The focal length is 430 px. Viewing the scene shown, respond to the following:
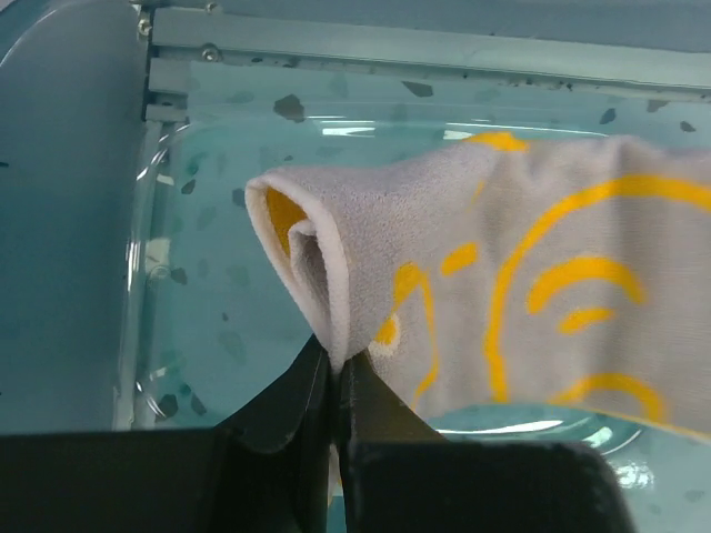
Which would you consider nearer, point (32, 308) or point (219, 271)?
point (32, 308)

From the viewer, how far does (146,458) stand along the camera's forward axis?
32mm

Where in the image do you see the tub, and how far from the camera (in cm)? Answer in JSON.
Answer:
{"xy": [167, 322], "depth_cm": 25.1}

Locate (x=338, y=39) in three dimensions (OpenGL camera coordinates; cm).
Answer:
(-1.4, 12.8, -24.0)

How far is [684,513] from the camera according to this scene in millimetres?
235

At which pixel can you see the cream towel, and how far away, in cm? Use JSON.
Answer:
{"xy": [500, 289], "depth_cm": 21.4}

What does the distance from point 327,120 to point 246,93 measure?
0.049 meters

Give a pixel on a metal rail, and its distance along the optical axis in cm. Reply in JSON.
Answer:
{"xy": [422, 50], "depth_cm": 23.8}

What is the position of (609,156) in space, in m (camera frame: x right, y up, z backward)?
(0.122, 0.056, -0.212)

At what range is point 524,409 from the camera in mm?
237

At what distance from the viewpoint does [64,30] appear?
184 millimetres

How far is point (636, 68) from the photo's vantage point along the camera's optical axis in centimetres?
23.8

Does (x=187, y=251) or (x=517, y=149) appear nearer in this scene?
(x=517, y=149)

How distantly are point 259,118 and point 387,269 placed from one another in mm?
158

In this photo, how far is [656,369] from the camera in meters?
0.205

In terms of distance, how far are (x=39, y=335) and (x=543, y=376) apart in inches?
9.77

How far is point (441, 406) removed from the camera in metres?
0.206

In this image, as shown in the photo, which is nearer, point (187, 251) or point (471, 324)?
point (471, 324)

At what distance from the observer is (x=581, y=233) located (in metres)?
0.215

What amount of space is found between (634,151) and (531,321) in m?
0.098
